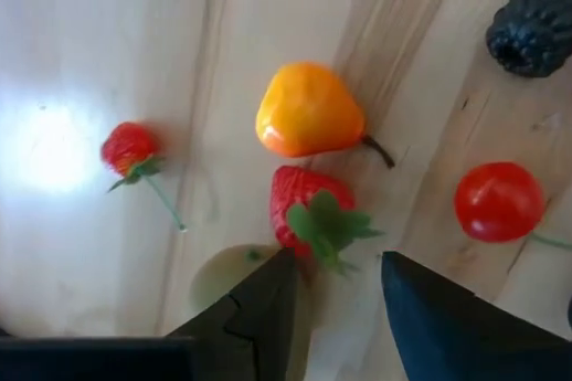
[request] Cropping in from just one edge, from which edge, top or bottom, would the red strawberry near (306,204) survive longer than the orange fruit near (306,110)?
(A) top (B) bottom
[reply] A
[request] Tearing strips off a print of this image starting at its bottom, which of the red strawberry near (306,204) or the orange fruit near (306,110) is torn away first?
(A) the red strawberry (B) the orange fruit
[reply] A
